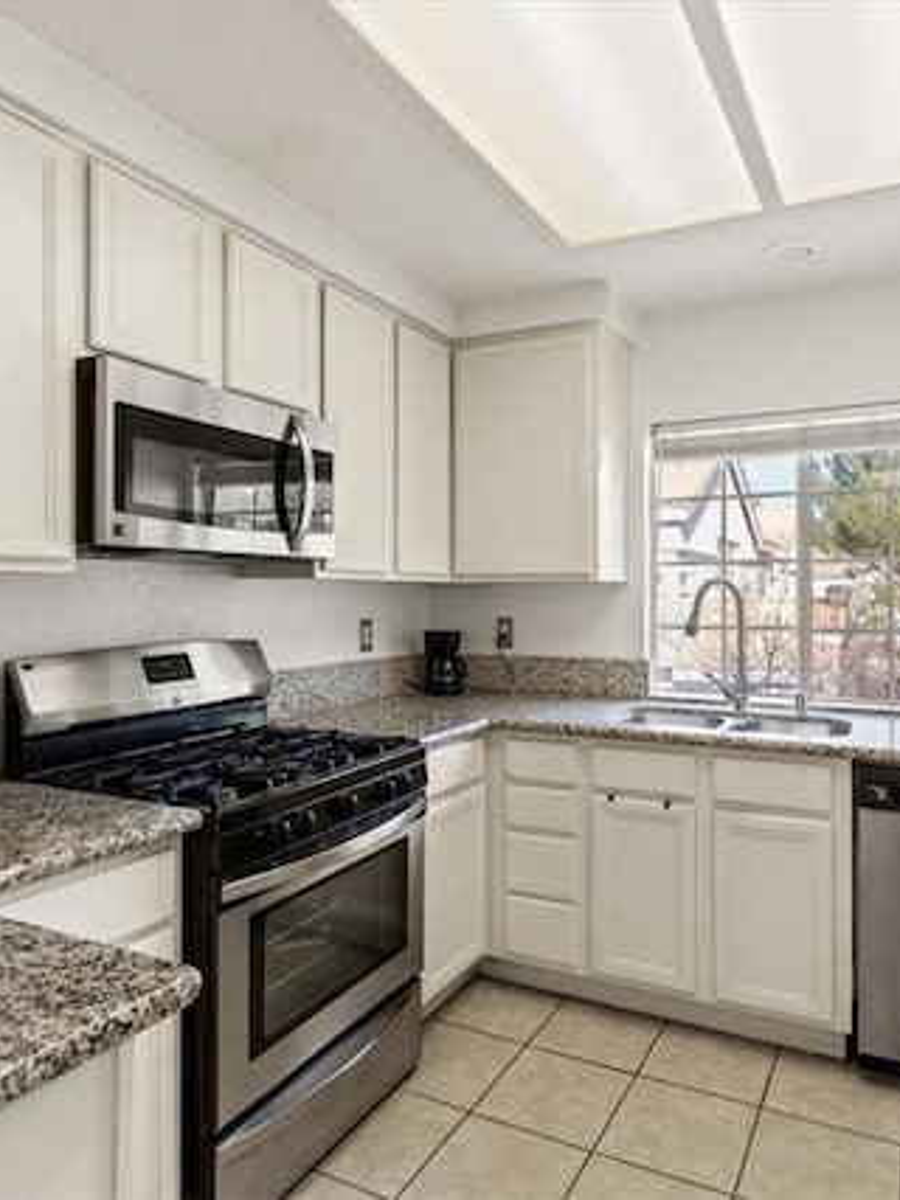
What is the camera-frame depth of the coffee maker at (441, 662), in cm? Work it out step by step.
Opposite edges: (444, 629), (444, 696)
Physical span across the view: about 26.7 cm
Apparent span = 696 - 629 = 67 px
Focal length: about 820 px
Depth = focal length * physical span / apparent span = 820 * 26.7 / 67 = 326.8 cm
